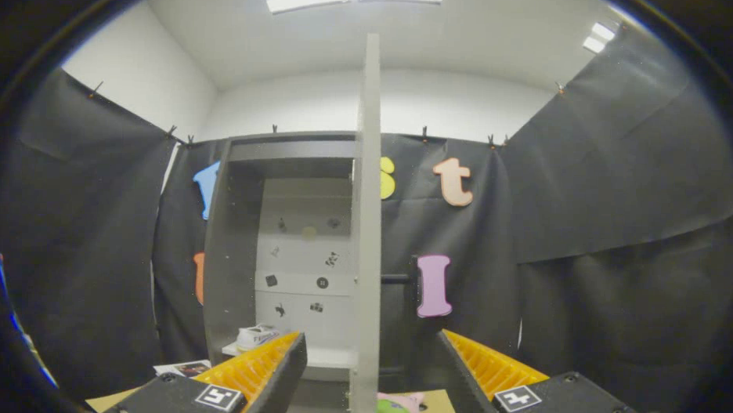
Need depth of the grey shoe cabinet located at 235,249 from the camera. In inches, please. Digits only.
25.7
Check whether the distance from the camera to the printed sheet located at 184,368 is below 10 in.
No.
is the camera less than 30 in away from pixel 409,70
No.
Next: pixel 341,114 or pixel 235,241, which is closer to the camera?
pixel 235,241
Range to pixel 416,82, in inches? Digits only.
64.4
Could you estimate how far pixel 491,172 is from the camera, in inches? Digits only.
48.7
